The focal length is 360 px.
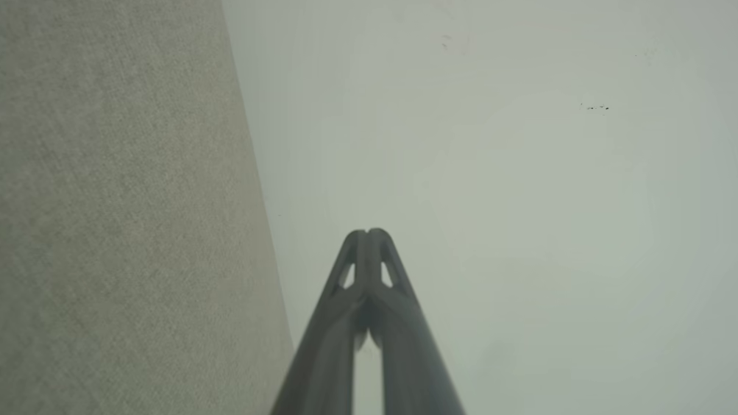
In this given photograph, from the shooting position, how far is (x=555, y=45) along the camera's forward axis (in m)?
0.525

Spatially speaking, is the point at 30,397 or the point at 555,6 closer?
the point at 30,397

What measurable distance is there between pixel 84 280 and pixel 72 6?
0.412 ft

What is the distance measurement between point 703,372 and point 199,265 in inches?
47.36

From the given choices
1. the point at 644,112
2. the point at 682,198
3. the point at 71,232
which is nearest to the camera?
the point at 71,232

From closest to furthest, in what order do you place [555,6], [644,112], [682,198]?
[555,6]
[644,112]
[682,198]

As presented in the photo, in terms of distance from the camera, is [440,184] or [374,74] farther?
[440,184]

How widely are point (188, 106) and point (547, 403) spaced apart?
1.060m

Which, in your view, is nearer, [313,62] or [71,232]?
[71,232]

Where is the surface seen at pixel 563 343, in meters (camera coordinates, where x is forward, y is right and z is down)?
(0.898, 0.500, 0.353)

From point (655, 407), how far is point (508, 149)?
0.861m

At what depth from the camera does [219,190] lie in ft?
1.001

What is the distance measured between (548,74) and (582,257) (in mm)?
410

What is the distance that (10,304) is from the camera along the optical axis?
0.133 metres

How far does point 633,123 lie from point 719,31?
170 mm

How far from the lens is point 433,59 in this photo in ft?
1.770

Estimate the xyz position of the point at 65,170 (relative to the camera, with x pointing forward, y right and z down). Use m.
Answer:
(0.157, -0.133, -0.016)

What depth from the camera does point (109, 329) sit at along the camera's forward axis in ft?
0.594

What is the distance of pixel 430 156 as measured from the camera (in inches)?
24.66

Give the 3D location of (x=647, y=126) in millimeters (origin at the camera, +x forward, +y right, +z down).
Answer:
(587, 473, -139)

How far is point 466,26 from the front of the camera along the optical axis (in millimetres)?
514

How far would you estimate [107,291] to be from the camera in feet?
0.590

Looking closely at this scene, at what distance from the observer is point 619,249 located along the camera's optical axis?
0.731 m
